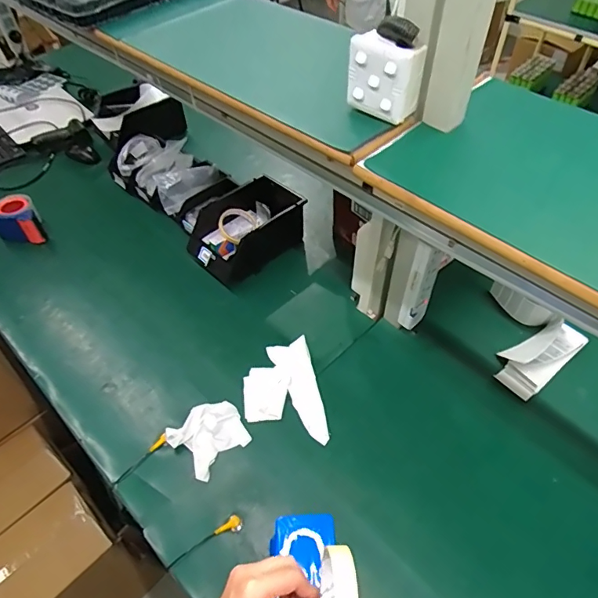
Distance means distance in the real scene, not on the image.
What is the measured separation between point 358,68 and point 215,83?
0.706 meters

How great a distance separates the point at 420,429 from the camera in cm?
77.1

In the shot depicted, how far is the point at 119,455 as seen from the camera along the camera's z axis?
2.621ft

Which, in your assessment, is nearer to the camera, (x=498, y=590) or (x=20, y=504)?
(x=498, y=590)

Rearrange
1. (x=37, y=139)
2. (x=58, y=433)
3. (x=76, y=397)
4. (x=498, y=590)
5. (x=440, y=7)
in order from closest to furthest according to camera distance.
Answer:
(x=440, y=7), (x=498, y=590), (x=76, y=397), (x=58, y=433), (x=37, y=139)

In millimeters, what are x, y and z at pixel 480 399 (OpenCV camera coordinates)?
(340, 188, 826)

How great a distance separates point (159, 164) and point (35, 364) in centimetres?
61.2

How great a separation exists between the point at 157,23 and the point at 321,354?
746 mm

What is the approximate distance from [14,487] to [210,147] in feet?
3.569

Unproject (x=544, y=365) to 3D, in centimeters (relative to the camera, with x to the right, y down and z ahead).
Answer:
(48.1, 13.1, 86.6)

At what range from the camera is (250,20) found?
1078mm

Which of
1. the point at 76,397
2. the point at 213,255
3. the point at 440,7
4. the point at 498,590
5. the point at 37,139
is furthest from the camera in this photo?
the point at 37,139

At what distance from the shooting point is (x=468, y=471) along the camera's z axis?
0.726 m

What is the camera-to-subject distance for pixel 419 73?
0.565 metres

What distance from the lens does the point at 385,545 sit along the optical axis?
0.692 meters

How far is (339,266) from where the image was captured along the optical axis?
1.081 meters

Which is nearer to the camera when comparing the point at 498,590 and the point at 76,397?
the point at 498,590

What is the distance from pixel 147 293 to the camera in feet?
3.454

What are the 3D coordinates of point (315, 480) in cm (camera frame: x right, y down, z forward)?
(2.8, 30.6, 74.7)

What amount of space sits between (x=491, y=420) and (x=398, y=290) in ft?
0.948

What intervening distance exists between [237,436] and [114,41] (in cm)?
74.5

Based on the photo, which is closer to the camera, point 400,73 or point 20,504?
point 400,73

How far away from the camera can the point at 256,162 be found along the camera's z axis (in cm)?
139.4
